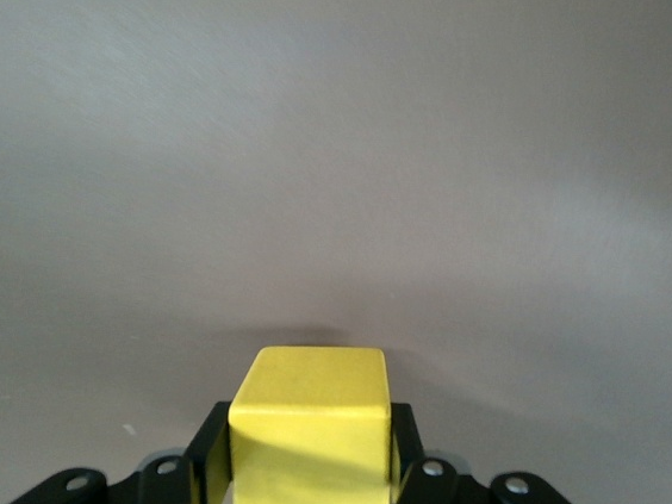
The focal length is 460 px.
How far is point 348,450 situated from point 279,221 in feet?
0.342

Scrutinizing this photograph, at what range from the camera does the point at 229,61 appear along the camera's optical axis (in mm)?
197

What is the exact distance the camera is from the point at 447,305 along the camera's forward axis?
206mm

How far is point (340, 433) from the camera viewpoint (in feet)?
0.444

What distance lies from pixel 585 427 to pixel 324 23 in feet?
0.707

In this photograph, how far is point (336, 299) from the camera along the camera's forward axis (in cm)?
20.8

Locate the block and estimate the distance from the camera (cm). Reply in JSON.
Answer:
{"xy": [310, 442], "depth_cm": 13.6}

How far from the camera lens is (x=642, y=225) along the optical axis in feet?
0.645

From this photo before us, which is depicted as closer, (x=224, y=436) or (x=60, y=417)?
(x=224, y=436)

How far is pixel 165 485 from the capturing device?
0.108m

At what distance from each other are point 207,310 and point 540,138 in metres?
0.165

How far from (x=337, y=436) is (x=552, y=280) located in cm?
12.4

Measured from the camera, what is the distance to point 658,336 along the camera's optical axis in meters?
0.202

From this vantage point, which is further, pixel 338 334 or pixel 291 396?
pixel 338 334

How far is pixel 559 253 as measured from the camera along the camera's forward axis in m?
0.200

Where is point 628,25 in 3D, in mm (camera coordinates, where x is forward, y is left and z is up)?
(187, -120, 93)

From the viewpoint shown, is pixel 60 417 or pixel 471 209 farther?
pixel 60 417

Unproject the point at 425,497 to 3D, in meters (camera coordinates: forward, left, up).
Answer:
(0.102, -0.020, -0.055)
